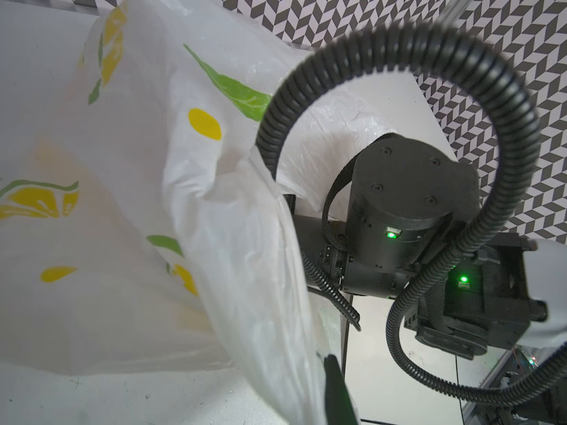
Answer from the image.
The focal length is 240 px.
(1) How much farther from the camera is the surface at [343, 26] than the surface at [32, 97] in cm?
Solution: 24.0
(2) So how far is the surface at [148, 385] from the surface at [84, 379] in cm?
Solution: 5.1
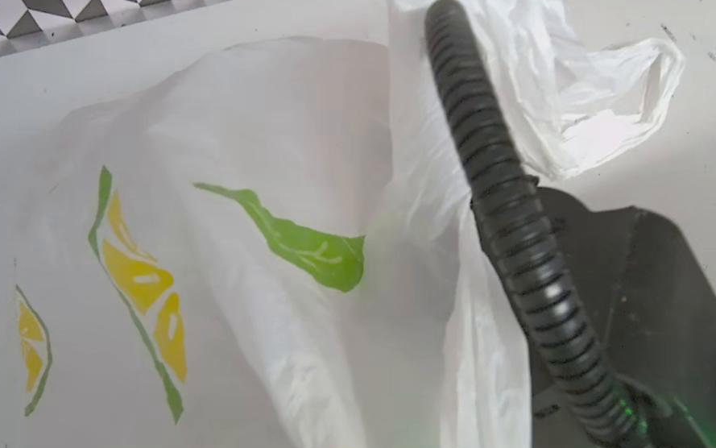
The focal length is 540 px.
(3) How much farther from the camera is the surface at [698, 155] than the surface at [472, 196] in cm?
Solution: 31.5
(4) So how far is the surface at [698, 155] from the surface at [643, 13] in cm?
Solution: 15.5
